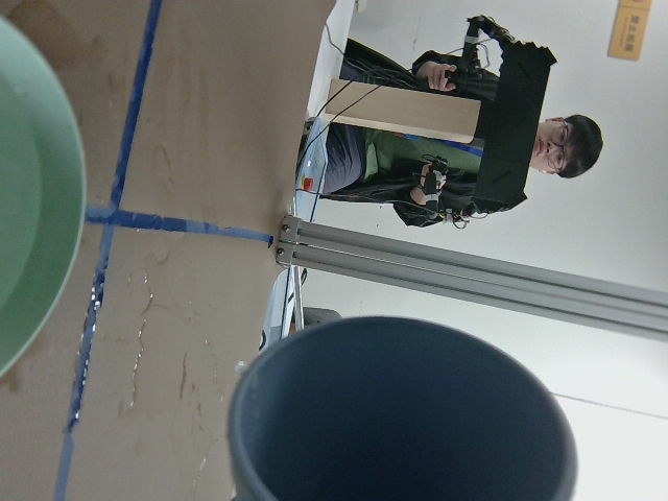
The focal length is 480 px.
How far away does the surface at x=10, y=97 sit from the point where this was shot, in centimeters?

Approx. 16.3 centimeters

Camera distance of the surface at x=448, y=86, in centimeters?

Approx. 143.2 centimeters

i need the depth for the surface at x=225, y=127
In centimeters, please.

Approx. 41.5 centimeters

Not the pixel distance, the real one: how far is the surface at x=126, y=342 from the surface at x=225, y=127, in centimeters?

Approx. 19.5 centimeters

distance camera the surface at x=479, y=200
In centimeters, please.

Approx. 125.9 centimeters

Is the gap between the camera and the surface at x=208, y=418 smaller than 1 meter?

Yes

